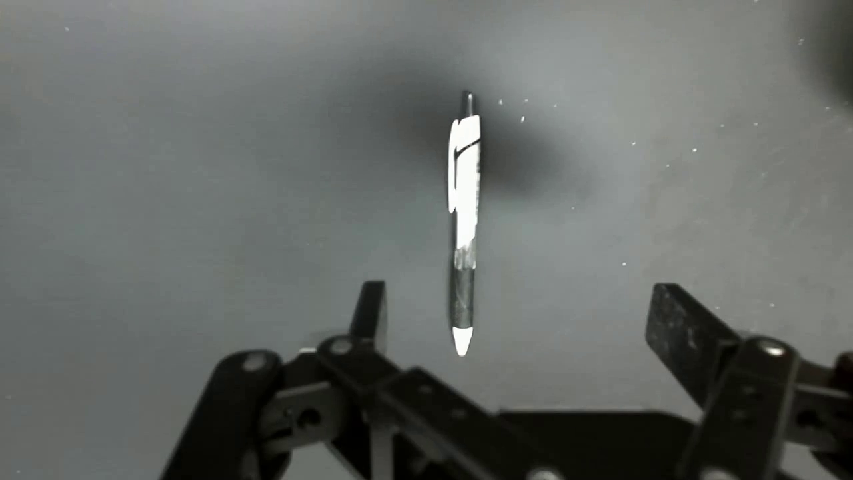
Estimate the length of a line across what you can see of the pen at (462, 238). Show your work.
Actual size ≈ 14.3 cm
Edge pixels: (461, 355), (465, 93)
Size in pixels = √((465 - 461)² + (355 - 93)²) = 262 px
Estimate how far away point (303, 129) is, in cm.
23.2
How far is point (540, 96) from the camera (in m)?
0.23
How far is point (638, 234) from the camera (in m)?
0.25
